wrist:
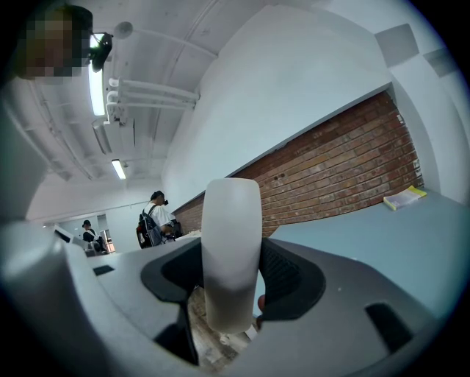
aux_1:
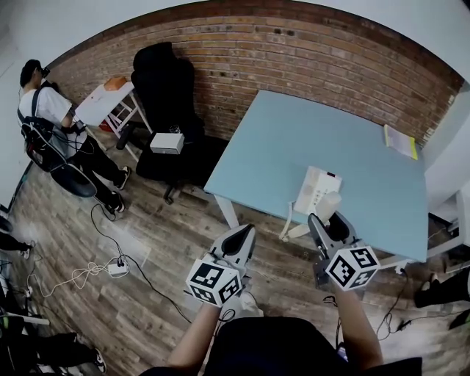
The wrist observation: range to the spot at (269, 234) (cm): 110
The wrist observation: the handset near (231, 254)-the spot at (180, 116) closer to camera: handset near (231, 254)
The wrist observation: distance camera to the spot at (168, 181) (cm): 329
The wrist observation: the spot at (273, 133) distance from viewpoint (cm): 79
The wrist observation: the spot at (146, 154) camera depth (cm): 269
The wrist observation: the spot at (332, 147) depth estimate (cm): 62
